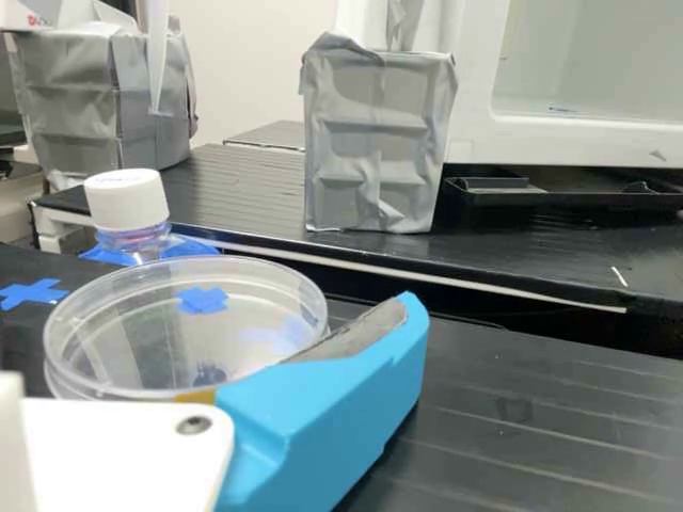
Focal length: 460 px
Question: Compare the depth of point (275,195) and point (377,235); which is closer to the camera?
Answer: point (377,235)

Question: Compare the depth of point (562,111) and point (397,107); which is closer to the camera?
Answer: point (397,107)

Question: Compare the depth of point (14,192) and point (534,363); which is closer to the camera?
Answer: point (534,363)

Question: what is distance of point (144,74) to the camera
[m]
Answer: ~0.395 m

Question: how far point (377,235) from point (14,192)
[m]
Answer: ~0.385 m

